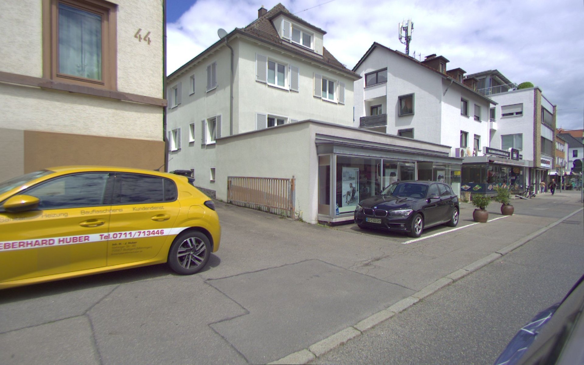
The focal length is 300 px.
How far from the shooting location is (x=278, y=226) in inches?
328

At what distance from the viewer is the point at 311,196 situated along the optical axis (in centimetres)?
930

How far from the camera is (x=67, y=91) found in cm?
528

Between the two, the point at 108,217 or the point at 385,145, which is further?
the point at 385,145

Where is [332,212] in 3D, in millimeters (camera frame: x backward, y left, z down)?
(-8985, -1333, 967)

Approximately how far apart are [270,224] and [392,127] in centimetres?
1979

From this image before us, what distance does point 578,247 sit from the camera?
22.9 feet

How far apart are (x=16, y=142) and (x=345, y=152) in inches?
297

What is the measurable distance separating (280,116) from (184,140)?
274 inches

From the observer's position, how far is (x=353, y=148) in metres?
9.46

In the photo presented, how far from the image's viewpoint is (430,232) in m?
8.42

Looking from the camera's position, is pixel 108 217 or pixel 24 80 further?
pixel 24 80

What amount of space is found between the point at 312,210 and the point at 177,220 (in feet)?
18.6

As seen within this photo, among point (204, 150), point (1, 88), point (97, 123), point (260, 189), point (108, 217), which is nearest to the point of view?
point (108, 217)

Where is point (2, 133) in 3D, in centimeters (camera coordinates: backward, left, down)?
(-471, 446, -69)

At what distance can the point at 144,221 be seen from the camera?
3.87m

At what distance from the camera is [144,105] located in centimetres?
612

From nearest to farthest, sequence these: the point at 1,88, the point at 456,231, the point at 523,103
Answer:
1. the point at 1,88
2. the point at 456,231
3. the point at 523,103

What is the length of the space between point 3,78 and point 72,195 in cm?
209

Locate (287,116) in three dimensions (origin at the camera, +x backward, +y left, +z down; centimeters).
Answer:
(-1640, 1, -324)

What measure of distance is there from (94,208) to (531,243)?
30.0ft

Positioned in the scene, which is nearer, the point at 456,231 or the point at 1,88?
the point at 1,88

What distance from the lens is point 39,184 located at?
325cm
